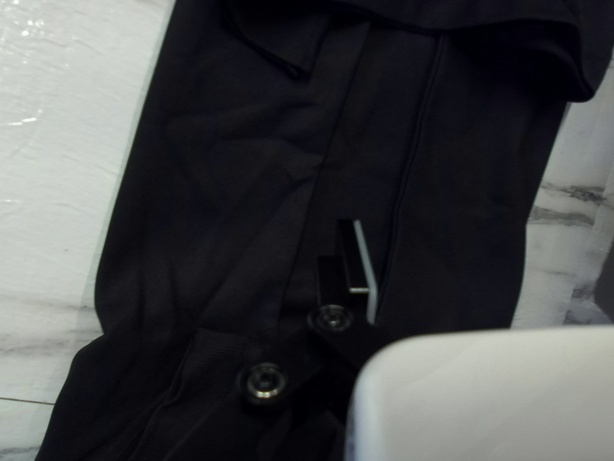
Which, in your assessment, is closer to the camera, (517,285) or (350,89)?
(350,89)

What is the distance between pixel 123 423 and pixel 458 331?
0.204m

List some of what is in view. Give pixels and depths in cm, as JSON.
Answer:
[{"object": "shirt", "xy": [240, 170], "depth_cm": 22.6}]

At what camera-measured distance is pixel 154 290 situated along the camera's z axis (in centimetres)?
21.2

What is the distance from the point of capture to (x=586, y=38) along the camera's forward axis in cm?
28.3

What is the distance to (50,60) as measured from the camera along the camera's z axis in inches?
7.54

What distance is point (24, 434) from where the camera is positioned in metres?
0.205

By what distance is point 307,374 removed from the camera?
0.098 meters

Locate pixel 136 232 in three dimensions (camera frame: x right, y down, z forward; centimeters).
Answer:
(-8.0, 0.1, 20.9)

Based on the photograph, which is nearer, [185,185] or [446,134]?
[185,185]

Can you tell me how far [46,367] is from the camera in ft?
0.673

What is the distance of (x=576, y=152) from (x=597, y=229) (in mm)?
67

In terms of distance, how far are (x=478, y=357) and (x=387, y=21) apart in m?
0.209

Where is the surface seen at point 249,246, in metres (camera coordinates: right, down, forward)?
(-0.030, 0.008, 0.231)

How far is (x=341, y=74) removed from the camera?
9.23 inches

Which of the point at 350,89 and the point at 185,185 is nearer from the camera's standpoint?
the point at 185,185

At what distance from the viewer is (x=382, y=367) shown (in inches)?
3.02

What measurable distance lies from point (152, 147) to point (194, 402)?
125 mm
